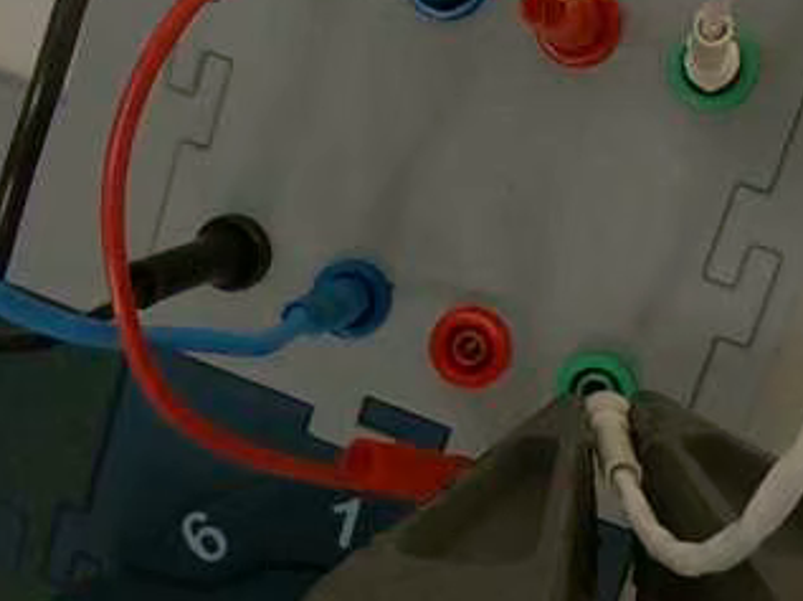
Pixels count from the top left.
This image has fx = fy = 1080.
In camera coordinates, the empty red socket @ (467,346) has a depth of 18.3 cm.
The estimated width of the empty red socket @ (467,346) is 1.4 cm.
